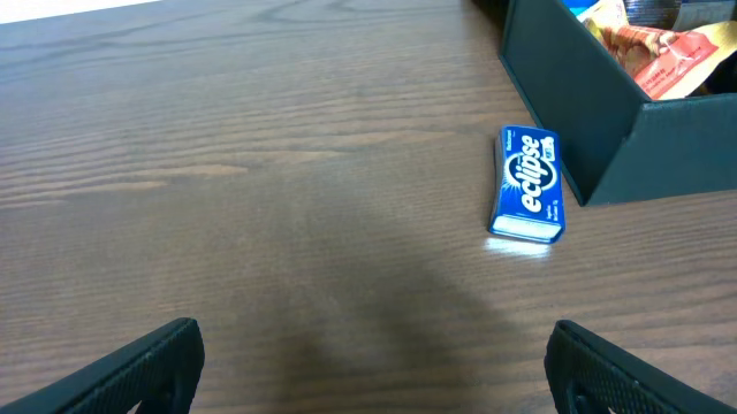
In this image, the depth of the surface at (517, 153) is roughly 23.6 centimeters.
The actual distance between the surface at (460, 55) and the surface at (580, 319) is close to 26.0 centimeters.
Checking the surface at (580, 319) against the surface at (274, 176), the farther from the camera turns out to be the surface at (274, 176).
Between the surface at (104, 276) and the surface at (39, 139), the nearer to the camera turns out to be the surface at (104, 276).
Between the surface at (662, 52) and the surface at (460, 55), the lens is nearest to the surface at (662, 52).
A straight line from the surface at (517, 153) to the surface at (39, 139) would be 39.0 centimeters long.
